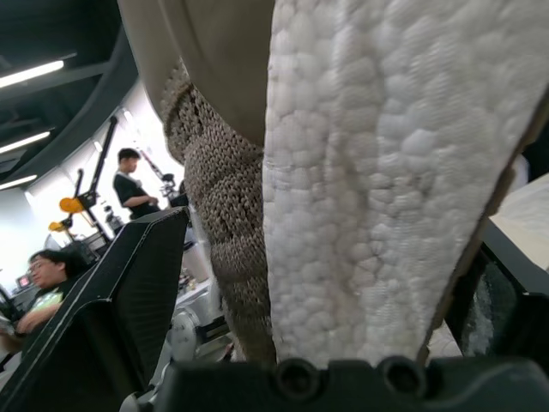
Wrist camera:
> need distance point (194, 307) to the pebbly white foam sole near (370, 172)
11.3 inches
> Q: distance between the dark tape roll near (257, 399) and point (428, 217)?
I can't answer that: there isn't a dark tape roll in the photo.
